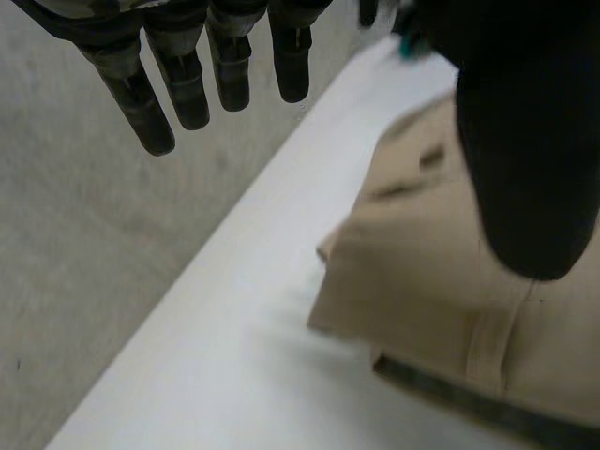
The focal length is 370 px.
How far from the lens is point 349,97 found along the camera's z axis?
0.655 metres

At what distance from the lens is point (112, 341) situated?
55.3 centimetres

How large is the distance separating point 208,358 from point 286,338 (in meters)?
0.109

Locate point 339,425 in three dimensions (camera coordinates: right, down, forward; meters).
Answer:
(0.023, 0.118, 0.219)

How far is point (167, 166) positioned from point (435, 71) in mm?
431

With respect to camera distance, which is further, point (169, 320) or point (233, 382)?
point (169, 320)

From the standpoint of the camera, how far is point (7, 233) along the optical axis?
0.483 meters

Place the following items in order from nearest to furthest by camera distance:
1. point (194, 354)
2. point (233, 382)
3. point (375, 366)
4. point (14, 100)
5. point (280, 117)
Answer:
point (375, 366) → point (233, 382) → point (194, 354) → point (14, 100) → point (280, 117)

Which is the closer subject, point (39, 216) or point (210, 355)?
point (210, 355)

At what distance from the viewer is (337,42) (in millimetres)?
845

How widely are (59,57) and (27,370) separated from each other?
43.9 centimetres

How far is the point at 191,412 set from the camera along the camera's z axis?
12.81 inches

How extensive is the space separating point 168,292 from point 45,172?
9.70 inches

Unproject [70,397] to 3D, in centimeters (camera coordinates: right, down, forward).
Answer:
(-32.8, 24.2, 51.9)

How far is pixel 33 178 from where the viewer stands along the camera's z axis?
50.1 cm

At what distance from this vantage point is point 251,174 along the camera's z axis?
0.703m

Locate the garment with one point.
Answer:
(422, 272)

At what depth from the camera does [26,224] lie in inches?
19.51
